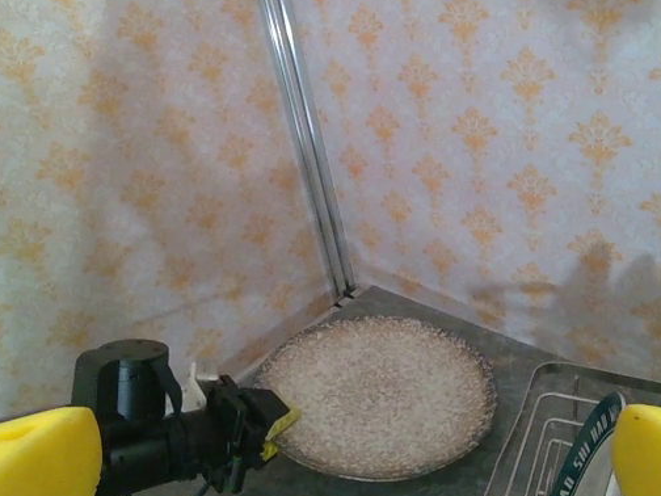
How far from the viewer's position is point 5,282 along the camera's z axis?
1.894 ft

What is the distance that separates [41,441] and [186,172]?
0.636 metres

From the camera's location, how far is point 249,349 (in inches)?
32.27

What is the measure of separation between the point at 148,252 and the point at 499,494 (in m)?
0.497

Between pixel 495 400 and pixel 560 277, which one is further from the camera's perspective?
pixel 560 277

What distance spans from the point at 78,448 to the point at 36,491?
0.011 metres

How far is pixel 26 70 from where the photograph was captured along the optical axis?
544 mm

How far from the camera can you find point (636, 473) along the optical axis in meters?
0.084

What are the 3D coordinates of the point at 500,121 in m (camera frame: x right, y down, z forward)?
(0.185, -0.138, 0.546)

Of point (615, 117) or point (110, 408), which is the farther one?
point (615, 117)

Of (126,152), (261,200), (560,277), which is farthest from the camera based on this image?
(261,200)

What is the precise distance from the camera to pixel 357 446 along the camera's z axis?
54.4cm

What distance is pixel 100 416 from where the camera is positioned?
15.87 inches

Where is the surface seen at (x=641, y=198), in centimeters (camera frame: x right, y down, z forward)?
(29.5, -4.7, 46.9)

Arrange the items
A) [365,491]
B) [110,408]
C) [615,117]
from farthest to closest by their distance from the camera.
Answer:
[365,491] > [615,117] > [110,408]

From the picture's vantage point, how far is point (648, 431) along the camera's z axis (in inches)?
3.18

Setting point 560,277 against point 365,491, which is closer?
point 365,491

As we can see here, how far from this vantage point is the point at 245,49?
2.300 feet

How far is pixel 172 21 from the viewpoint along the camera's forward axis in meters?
0.628

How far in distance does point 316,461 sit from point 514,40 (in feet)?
1.516

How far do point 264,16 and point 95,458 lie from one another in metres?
0.705

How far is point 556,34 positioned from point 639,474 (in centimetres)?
47.0

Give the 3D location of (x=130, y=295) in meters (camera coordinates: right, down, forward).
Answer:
(-0.258, 0.062, 0.674)
